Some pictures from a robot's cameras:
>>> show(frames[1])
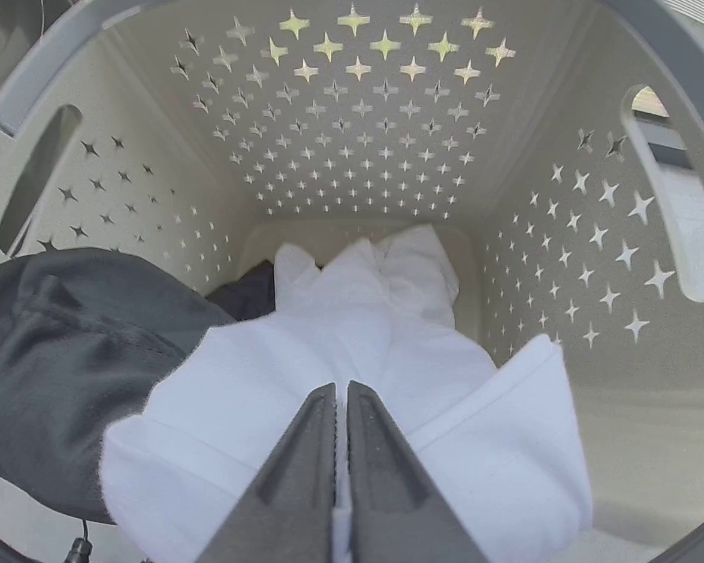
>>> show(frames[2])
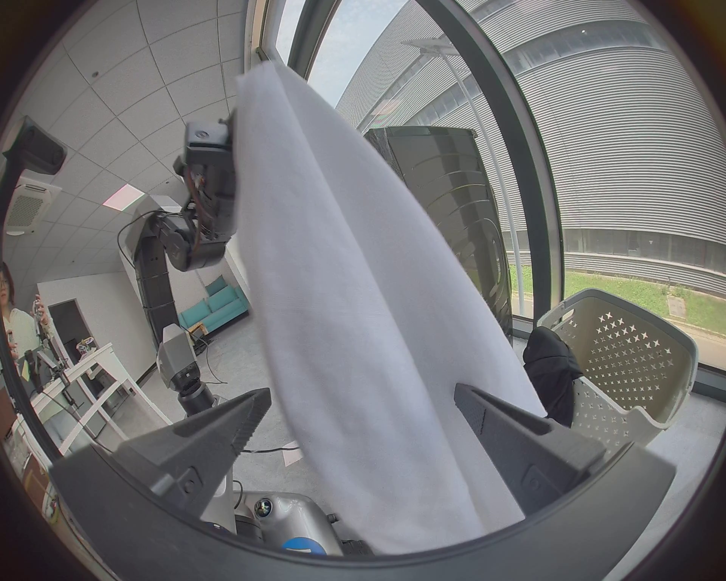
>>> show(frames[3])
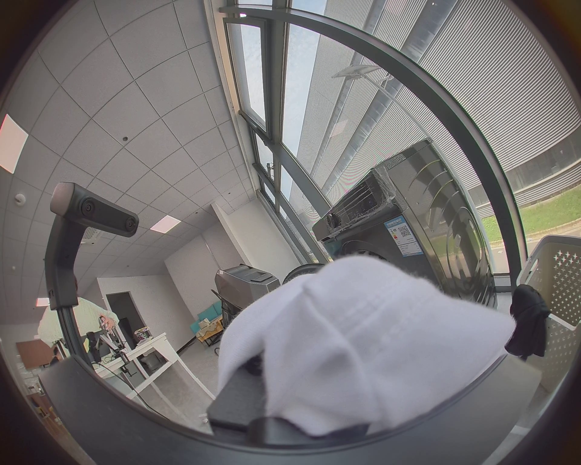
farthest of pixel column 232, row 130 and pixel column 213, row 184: Pixel column 213, row 184
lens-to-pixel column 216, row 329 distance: 3010 millimetres
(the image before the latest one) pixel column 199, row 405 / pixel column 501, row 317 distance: 931 millimetres
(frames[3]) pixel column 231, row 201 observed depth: 4267 millimetres
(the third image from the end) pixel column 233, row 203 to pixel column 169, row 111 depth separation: 149 millimetres
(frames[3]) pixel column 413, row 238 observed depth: 321 millimetres
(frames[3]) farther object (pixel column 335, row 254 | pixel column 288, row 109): Pixel column 288, row 109
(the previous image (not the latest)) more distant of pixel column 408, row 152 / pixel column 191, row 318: Pixel column 191, row 318
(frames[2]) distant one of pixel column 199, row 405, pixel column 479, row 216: Pixel column 479, row 216
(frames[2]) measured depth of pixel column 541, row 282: 498 millimetres
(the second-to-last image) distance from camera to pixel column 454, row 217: 423 millimetres
